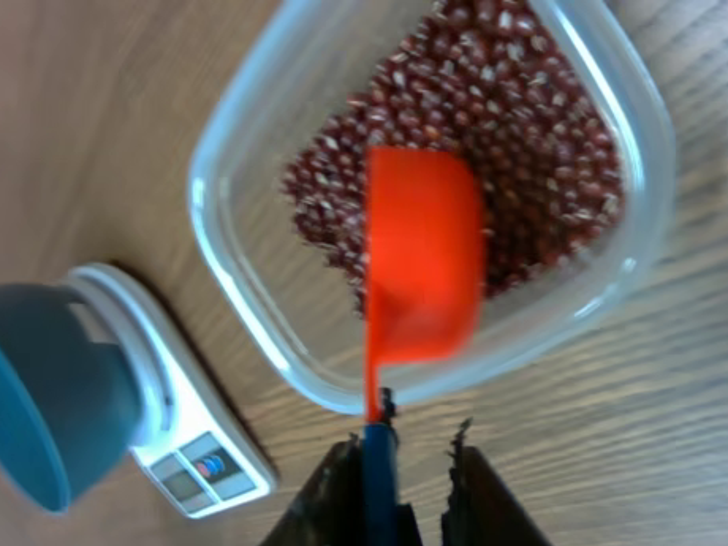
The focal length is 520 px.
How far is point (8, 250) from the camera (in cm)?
51.1
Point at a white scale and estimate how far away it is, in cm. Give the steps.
Position in the image: (198, 458)
Endpoints: (72, 270), (231, 506)
Apparent size = √((231 - 72)² + (506 - 270)²) = 285 px
Actual size ≈ 21.6 cm
Distance from the camera = focal length · actual size / apparent size = 520 · 21.6 / 285 = 39.4 cm
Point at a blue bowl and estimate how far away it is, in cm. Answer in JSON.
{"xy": [37, 372], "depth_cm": 29.5}
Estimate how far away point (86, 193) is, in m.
0.387
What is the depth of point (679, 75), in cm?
16.0
